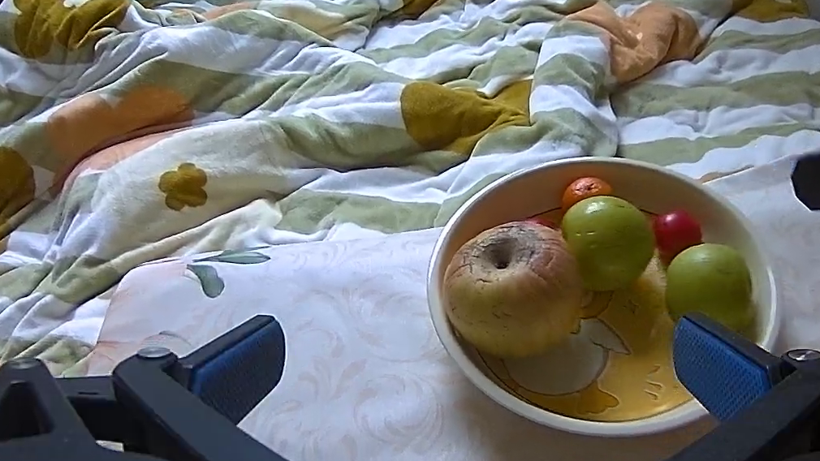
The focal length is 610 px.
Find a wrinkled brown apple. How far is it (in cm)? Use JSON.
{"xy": [513, 290], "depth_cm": 27.7}
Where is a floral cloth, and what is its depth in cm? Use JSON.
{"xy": [356, 346], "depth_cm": 33.0}
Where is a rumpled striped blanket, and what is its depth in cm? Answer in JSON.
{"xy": [316, 103], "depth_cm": 79.0}
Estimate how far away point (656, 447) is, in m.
0.27
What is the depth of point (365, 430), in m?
0.29
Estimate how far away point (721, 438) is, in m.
0.07
